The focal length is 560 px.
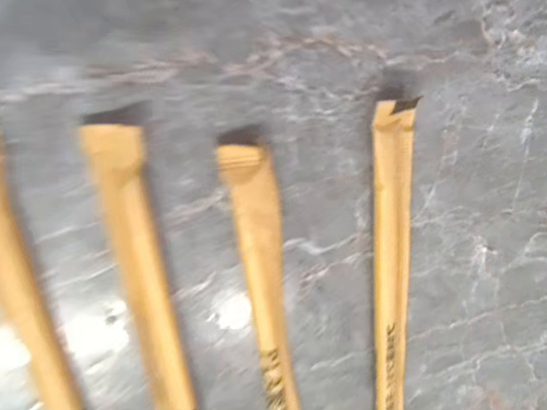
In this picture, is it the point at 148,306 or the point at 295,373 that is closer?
the point at 148,306

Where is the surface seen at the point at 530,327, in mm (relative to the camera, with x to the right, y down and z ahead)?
(93, 41, 194)

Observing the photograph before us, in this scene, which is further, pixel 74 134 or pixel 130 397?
pixel 130 397

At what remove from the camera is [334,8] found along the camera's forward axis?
0.141 m

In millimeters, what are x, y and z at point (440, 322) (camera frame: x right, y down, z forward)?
(57, 37, 184)

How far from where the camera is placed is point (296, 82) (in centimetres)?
14.6

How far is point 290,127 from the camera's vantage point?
15.0 cm

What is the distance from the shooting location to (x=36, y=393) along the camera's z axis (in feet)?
0.534

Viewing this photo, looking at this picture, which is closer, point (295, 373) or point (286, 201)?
point (286, 201)

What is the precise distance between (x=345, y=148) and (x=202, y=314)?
0.202 feet

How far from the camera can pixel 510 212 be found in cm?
17.3

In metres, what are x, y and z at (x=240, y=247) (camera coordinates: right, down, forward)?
(-0.009, 0.012, 0.156)

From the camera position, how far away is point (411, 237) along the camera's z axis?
169 mm

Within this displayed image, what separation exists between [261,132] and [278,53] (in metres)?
0.019

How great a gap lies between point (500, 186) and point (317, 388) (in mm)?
84

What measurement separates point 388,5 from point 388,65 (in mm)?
13

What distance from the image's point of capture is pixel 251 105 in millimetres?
146

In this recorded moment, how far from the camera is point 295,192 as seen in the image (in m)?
0.157

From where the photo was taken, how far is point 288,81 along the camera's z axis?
0.476 feet

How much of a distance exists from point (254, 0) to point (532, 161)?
0.094 metres

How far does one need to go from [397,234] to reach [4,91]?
0.358 ft
